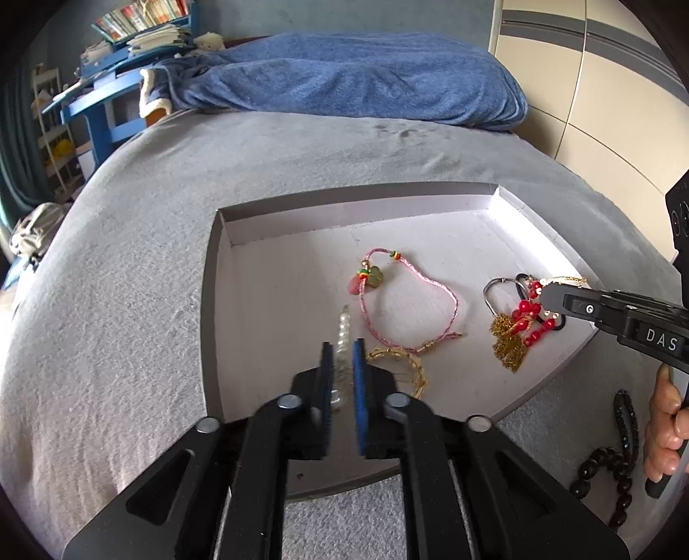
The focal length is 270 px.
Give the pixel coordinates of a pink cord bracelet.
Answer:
(409, 302)

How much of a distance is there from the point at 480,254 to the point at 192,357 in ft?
0.775

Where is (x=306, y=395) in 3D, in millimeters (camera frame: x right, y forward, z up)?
(-13, 84, -38)

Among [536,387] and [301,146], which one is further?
[301,146]

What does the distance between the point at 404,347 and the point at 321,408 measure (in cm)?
8.0

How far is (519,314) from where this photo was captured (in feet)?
0.530

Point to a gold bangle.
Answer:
(413,366)

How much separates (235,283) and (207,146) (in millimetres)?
382

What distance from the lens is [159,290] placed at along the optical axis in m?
0.165

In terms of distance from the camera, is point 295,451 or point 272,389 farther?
point 272,389

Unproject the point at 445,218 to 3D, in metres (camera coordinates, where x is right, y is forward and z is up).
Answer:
(0.100, 0.245, 0.066)

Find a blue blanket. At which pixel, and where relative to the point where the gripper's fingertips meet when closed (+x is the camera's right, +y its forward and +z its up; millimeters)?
(344, 78), offset (0, 505, 671)

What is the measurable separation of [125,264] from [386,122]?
675 millimetres

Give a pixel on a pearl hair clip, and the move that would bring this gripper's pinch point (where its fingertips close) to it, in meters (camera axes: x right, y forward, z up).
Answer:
(343, 340), offset (0.000, 0.018, 0.003)

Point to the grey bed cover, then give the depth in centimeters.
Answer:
(129, 302), 15.2 centimeters

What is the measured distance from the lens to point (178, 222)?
22.6 centimetres

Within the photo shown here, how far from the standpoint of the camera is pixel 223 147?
0.383 metres

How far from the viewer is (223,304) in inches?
5.58

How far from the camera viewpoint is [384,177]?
32.0 centimetres

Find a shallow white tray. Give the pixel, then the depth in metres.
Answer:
(275, 267), 0.187 metres

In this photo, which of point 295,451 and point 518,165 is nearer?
point 295,451

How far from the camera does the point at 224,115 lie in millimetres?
601

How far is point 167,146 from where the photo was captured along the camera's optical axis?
0.391 meters
